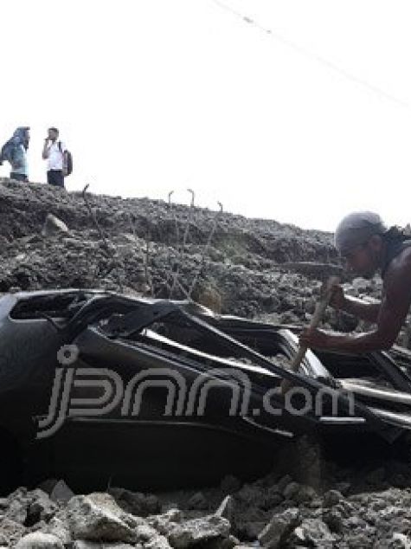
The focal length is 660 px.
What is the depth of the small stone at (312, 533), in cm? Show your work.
Edge pixels: (294, 534), (335, 534)
Actual span ≈ 15.2 cm
Apparent span = 335 - 294 = 41 px
Distance from the camera = focal length · actual span / apparent span = 660 · 15.2 / 41 = 244.7 cm
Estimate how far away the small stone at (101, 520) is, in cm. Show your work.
Edge pixels: (66, 522), (136, 522)
Actual span ≈ 23.4 cm
Apparent span = 136 - 66 = 70 px
Distance from the camera = focal length · actual span / apparent span = 660 · 23.4 / 70 = 220.6 cm
